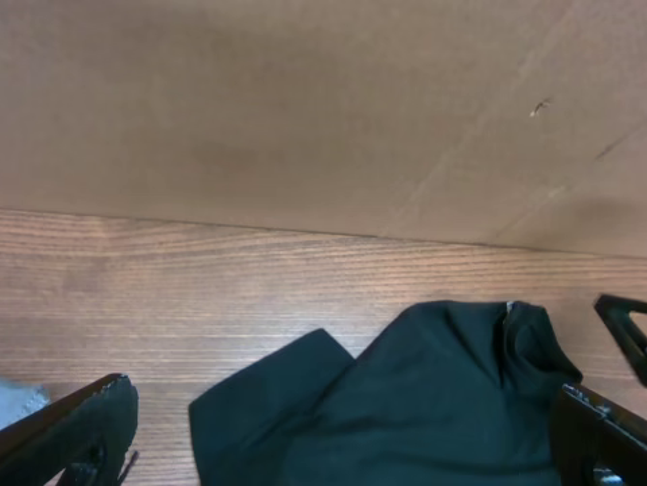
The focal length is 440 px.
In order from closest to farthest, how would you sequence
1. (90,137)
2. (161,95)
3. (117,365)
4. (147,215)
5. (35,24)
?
1. (35,24)
2. (161,95)
3. (90,137)
4. (117,365)
5. (147,215)

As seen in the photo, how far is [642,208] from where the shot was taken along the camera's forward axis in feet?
1.487

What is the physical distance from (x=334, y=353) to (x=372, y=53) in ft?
0.953

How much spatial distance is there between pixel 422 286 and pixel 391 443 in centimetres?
17.2

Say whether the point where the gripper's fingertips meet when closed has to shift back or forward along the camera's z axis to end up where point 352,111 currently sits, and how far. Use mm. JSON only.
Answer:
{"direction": "forward", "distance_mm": 214}

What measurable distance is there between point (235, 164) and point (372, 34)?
167mm

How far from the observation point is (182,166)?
37.1 centimetres

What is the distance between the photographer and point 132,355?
407 millimetres

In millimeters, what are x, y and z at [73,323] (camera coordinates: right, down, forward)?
(-228, 73, 410)

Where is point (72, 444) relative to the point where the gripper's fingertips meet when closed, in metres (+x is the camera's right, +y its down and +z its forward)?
(-0.047, 0.000, -0.019)

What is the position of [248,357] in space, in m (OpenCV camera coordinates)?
(-0.072, 0.110, 0.427)

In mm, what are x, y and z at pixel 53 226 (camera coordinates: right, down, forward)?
(-268, -17, 447)

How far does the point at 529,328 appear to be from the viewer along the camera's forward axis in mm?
499

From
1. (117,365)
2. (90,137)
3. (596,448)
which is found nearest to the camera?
(596,448)

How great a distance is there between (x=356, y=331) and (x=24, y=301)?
0.313m

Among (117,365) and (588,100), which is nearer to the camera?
(588,100)

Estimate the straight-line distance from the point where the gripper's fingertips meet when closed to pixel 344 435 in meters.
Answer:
0.348

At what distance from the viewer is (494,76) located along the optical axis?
278 mm

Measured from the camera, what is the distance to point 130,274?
44.0 centimetres

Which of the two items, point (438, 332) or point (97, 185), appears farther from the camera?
point (438, 332)

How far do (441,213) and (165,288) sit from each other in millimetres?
292

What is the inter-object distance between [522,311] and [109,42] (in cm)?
47.8

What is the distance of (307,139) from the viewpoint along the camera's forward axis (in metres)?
0.338

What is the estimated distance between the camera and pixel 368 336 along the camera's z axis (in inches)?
18.12

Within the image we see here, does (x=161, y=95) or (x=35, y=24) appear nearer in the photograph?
(x=35, y=24)

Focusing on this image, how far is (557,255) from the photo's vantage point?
0.561 metres

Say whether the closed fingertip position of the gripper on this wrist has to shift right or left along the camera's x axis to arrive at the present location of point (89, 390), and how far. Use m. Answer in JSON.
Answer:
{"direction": "left", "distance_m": 0.048}
